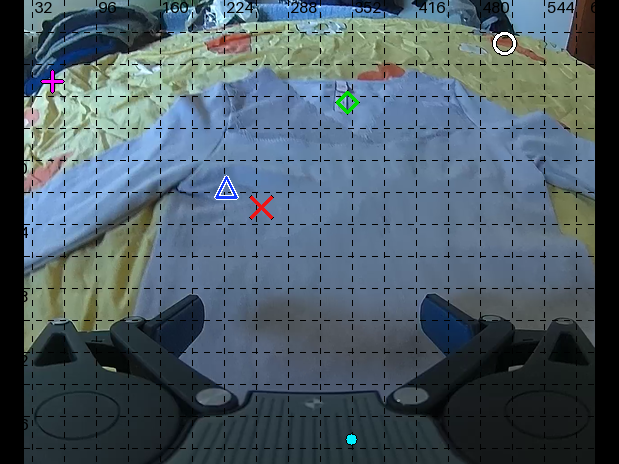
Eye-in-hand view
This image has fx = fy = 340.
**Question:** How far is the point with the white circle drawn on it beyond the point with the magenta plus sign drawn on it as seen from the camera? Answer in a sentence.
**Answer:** It's 13.6 centimeters farther away.

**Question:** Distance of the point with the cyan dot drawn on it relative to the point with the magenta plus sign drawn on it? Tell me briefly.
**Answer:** Around 64.3 centimeters.

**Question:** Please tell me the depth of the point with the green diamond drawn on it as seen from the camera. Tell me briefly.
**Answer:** Roughly 32.7 centimeters from the viewpoint.

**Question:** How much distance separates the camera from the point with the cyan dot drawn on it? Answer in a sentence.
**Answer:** It's 5.0 centimeters away.

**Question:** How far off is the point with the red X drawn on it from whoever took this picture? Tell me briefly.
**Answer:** Roughly 22.8 centimeters from the viewpoint.

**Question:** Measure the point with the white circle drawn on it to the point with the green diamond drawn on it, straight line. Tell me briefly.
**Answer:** Looks like 50.7 centimeters.

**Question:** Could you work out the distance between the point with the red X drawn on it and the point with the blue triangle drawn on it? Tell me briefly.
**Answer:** Roughly 3.6 centimeters.

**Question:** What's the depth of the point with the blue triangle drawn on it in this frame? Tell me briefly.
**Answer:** Maybe 24.2 centimeters.

